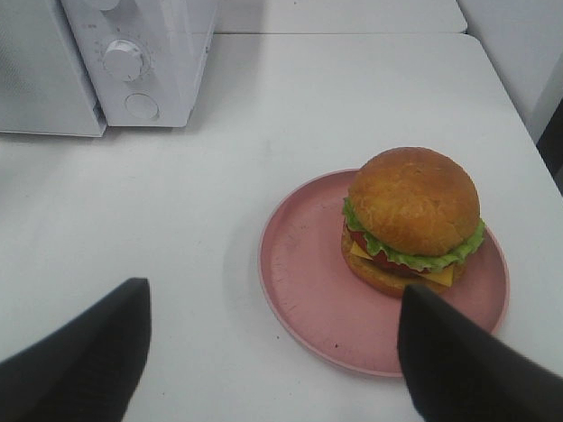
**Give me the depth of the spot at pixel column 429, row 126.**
53.0 centimeters

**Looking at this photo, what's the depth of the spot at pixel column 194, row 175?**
48.8 centimeters

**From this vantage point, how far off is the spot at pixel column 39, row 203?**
46.8 centimeters

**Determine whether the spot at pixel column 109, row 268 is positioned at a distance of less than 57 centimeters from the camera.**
Yep

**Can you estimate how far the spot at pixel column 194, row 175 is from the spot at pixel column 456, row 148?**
29.3 centimeters

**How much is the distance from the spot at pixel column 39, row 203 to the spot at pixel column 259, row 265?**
25.3 centimeters

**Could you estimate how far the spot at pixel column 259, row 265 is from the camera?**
38.0 centimeters

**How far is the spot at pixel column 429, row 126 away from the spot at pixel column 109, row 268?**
38.1 centimeters

